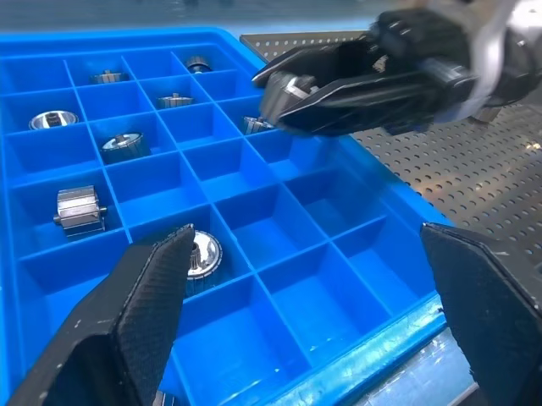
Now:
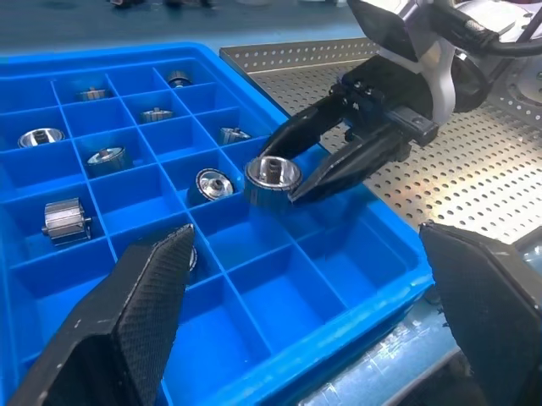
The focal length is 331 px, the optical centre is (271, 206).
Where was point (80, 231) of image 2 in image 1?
[95, 221]
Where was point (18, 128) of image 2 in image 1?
[29, 110]
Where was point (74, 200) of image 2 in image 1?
[88, 188]
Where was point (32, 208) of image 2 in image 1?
[44, 194]
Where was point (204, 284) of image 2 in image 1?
[232, 284]
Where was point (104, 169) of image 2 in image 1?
[121, 155]
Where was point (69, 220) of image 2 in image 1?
[83, 209]
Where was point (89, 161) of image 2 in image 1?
[104, 147]
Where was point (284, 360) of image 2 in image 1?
[329, 375]
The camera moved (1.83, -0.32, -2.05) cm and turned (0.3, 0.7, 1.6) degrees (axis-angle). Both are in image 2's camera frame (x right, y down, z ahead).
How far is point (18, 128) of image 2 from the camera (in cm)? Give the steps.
Same point in image 1: (29, 110)
Lens distortion: too large to triangulate
Estimated depth ~ 28.5 cm
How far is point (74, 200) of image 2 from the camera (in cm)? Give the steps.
Same point in image 1: (88, 188)
Lens distortion: small
Without the rotation = (88, 188) rotated by (-0.3, -0.7, -1.6) degrees = (82, 195)
Parallax in x = 82 - 74 = 8 px, too small to triangulate
Estimated depth ~ 22.5 cm
